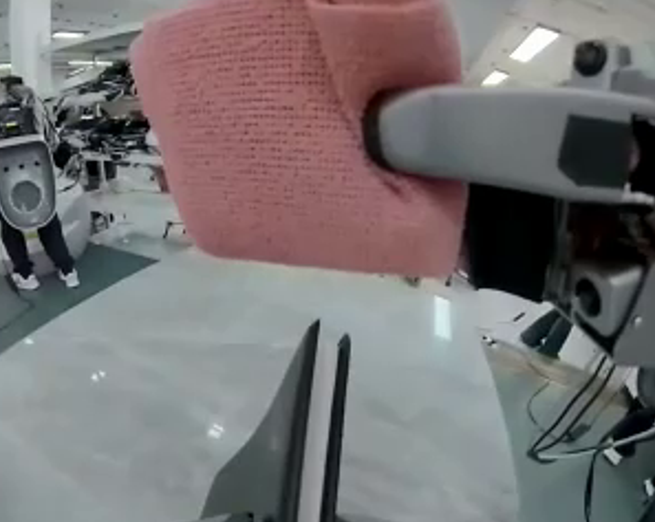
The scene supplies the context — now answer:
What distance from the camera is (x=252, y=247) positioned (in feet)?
0.355

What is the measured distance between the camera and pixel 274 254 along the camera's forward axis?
4.25 inches

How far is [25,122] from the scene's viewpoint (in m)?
1.339

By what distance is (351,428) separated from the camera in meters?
0.366
